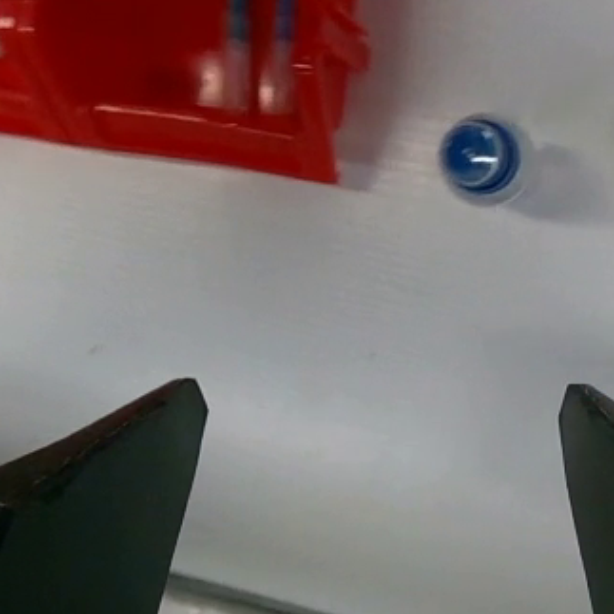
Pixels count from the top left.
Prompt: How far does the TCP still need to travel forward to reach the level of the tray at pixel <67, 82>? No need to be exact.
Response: Around 0.18m

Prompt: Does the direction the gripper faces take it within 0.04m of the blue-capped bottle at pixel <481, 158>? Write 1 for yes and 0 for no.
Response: 1

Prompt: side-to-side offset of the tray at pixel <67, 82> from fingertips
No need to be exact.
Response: 0.13m to the left

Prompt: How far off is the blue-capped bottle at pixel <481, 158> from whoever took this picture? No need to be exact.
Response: Around 0.20m

